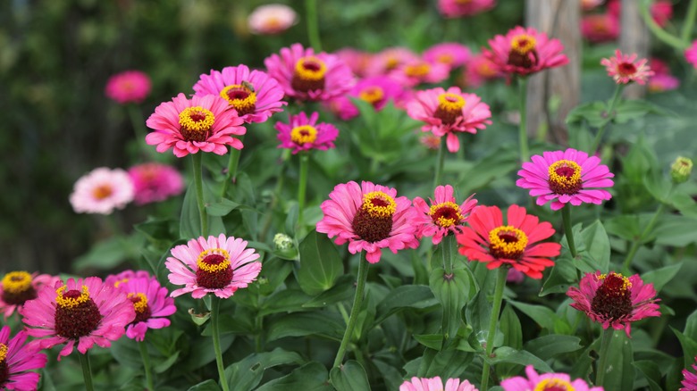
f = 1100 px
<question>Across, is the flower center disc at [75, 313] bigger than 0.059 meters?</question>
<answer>nope</answer>
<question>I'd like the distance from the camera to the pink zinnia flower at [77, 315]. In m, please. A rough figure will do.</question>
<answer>0.63</answer>
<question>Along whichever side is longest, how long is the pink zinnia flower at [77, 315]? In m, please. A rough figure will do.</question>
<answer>0.06</answer>
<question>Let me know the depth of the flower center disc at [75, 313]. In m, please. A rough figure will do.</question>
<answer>0.63</answer>
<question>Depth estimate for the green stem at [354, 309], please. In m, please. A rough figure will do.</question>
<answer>0.64</answer>
